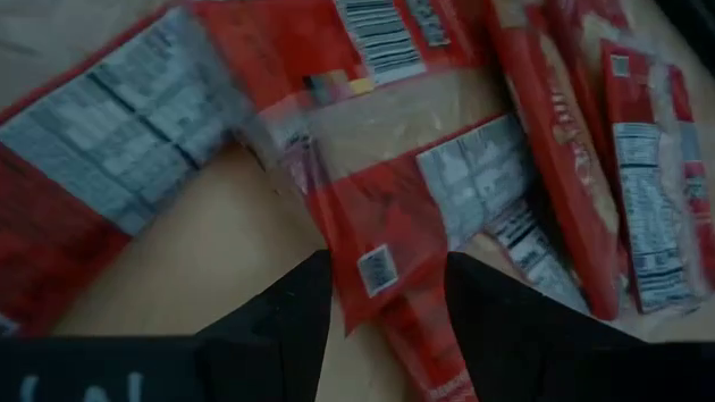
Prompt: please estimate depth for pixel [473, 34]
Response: 6.5 inches

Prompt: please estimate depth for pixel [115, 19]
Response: 4.2 inches

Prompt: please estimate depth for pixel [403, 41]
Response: 5.5 inches

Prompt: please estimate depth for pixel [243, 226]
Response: 4.5 inches

